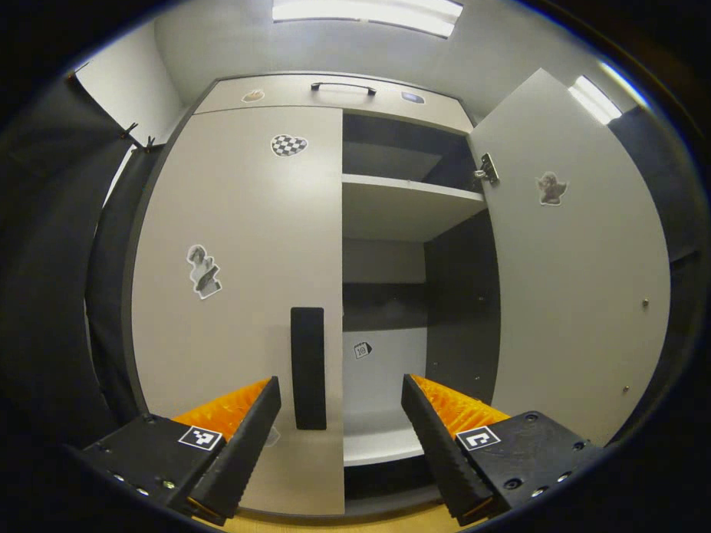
(1) Let me know the depth of the point at <261, 420>. No need to be exact. Say it as you would aloud.
Solution: nine centimetres
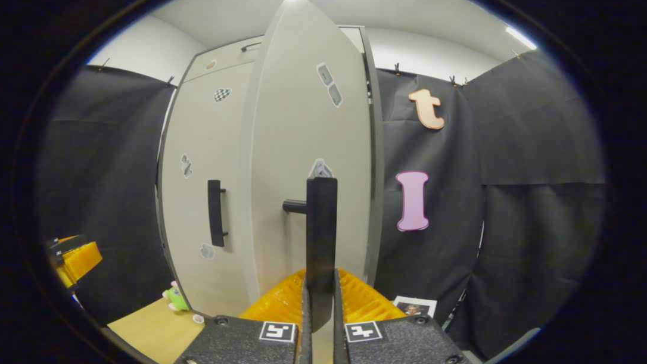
(2) Let me know the depth of the point at <221, 103>. No need to be exact. Say it as you would aloud.
Solution: thirty-six centimetres
